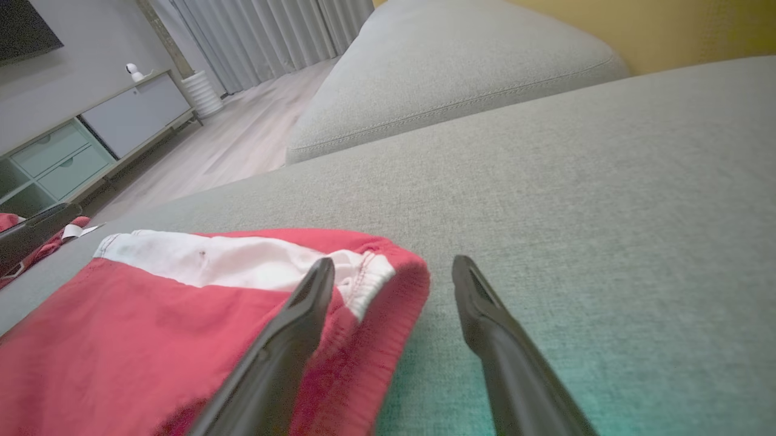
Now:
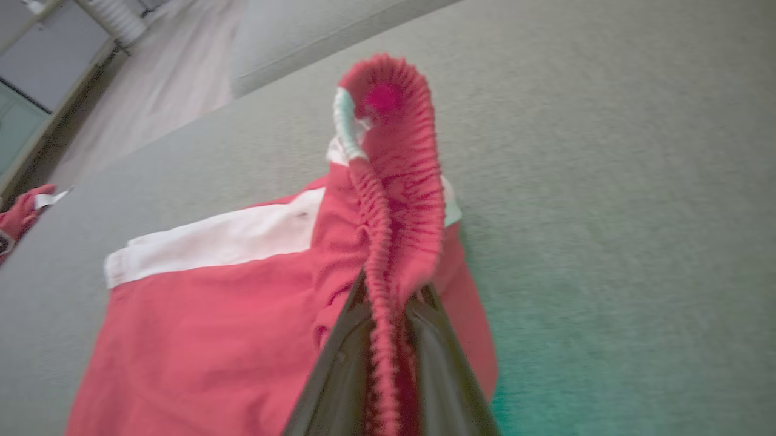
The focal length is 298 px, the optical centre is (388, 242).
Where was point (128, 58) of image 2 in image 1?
[200, 127]
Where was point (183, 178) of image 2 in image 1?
[216, 231]
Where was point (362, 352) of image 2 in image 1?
on the gripper
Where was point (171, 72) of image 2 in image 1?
[234, 143]
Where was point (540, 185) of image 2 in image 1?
[710, 304]
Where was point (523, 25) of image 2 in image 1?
[621, 119]
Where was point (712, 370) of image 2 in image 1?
out of view
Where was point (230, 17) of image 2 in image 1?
[296, 107]
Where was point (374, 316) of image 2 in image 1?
moved
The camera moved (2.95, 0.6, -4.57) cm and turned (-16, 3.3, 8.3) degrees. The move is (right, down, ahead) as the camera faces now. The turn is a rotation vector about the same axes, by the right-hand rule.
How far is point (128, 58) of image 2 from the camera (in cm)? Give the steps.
Match in image 1: (200, 127)
Lens distortion: too large to triangulate
Depth ≈ 224.3 cm
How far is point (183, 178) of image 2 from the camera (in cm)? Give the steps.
Match in image 1: (216, 231)
Lens distortion: small
Without the rotation = (216, 231) rotated by (16, -3.3, -8.3) degrees = (179, 172)
Parallax in y = 172 − 178 = -6 px, too small to triangulate
Depth ≈ 27.0 cm
